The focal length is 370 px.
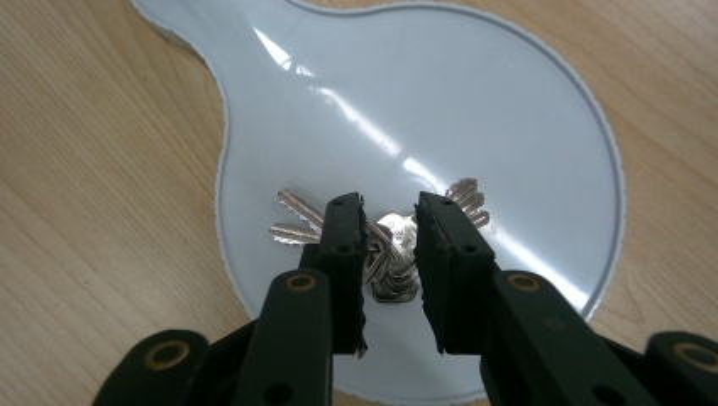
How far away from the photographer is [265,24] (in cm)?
16.3

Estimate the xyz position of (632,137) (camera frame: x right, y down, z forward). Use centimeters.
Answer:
(12.0, -2.9, 15.9)

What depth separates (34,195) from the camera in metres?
0.18

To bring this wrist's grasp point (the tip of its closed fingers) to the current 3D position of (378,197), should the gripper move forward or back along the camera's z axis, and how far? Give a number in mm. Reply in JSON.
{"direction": "forward", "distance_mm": 46}

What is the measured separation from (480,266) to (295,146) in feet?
0.35

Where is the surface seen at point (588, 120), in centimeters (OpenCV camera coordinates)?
(9.6, -3.4, 15.1)

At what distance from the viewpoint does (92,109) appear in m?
0.18

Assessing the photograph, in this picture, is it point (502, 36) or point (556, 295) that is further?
point (502, 36)

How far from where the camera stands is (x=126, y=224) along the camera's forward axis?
17.4 cm

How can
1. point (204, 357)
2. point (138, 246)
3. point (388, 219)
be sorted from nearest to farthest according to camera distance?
point (204, 357) → point (388, 219) → point (138, 246)

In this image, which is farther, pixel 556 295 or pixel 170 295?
pixel 170 295

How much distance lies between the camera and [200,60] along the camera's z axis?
0.573 feet

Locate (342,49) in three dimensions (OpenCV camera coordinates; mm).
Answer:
(-6, -68, 161)

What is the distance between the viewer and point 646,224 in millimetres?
157

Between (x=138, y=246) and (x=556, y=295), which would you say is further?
(x=138, y=246)

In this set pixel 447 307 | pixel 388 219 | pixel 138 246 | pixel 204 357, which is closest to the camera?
pixel 204 357

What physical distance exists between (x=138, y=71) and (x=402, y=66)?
4.99 inches

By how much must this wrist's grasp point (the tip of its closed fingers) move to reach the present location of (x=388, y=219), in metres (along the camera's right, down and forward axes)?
(0.004, -0.002, 0.040)

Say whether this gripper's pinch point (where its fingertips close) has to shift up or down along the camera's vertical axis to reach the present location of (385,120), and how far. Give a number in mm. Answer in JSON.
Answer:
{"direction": "up", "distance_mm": 44}

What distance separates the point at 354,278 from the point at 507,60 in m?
0.13

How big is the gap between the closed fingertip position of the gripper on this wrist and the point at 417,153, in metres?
0.06

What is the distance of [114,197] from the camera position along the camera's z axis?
0.17m

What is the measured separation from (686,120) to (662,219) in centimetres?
4.4

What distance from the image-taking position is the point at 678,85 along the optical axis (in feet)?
0.52

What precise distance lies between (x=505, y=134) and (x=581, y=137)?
31 mm

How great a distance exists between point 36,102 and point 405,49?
7.12 inches

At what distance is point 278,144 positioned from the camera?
0.16m
